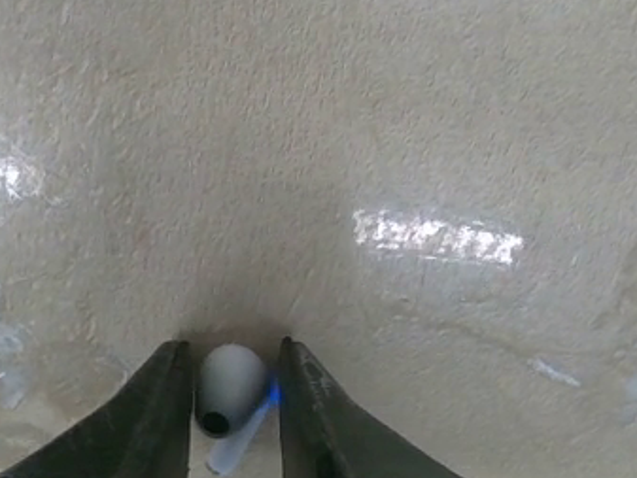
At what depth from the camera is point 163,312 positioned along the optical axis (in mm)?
144

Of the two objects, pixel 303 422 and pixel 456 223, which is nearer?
pixel 303 422

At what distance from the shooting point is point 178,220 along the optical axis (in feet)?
0.452

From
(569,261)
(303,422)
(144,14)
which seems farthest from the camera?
(569,261)

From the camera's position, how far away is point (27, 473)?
78 mm

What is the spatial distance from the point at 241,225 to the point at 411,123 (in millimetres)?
36

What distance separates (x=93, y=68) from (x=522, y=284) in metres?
0.090

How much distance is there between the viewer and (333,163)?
137 millimetres

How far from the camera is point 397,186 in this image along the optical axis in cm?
13.9

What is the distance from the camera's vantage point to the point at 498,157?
0.456 feet

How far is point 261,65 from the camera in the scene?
0.129 m

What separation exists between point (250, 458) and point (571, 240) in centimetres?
7.9

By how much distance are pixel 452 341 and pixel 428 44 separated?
58 millimetres

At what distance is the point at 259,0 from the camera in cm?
12.5

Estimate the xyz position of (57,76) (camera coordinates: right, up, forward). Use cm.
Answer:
(-4.5, 2.8, 12.6)

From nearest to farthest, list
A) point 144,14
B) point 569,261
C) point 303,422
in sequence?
point 303,422, point 144,14, point 569,261

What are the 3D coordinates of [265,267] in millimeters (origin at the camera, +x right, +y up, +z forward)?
(-10, -5, 143)

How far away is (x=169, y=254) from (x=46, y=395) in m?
0.042

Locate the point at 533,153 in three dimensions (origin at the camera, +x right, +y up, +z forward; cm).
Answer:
(3.8, 1.5, 13.9)

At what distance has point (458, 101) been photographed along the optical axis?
5.30 inches

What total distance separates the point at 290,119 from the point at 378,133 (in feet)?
0.053

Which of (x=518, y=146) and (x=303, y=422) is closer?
(x=303, y=422)
